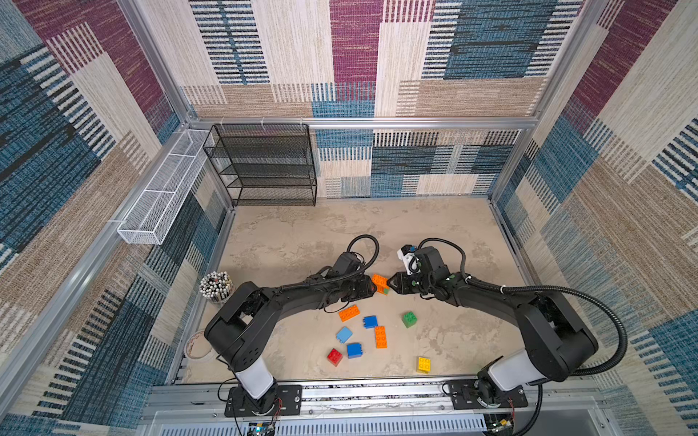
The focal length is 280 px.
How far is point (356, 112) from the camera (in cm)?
95.9
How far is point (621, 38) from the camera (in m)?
0.669
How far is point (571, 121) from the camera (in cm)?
82.3
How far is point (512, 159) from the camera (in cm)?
108.9
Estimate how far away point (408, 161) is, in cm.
112.8
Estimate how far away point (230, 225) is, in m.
1.165
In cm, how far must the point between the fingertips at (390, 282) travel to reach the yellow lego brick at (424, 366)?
26.0
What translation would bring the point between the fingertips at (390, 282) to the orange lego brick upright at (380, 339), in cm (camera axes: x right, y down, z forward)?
-4.0, 16.3, -6.2
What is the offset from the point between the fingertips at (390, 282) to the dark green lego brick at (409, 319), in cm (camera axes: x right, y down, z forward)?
5.1, 10.3, -5.3
